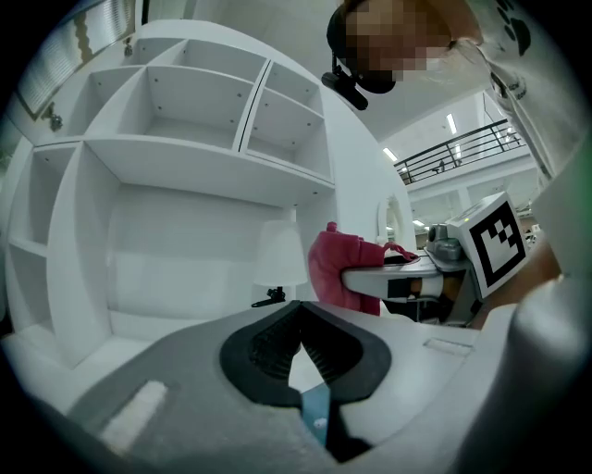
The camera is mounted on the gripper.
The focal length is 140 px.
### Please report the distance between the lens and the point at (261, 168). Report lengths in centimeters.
Looks like 30.1 cm.

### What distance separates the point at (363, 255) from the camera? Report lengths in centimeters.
Estimated at 14.7 cm.

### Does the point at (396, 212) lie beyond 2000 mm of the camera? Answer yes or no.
no

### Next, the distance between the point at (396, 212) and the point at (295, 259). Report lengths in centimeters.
Roughly 128.9 cm.

